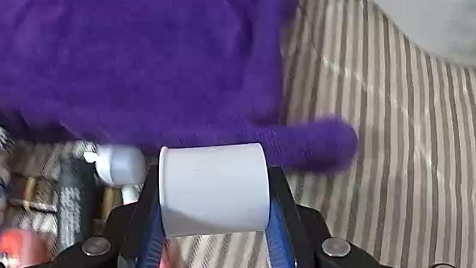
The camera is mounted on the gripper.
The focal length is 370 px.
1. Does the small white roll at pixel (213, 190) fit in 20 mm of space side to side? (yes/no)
No.
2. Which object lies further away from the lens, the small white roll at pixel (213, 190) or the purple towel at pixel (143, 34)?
The purple towel is deeper.
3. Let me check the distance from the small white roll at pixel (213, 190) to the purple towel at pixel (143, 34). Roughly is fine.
About 19 cm apart.
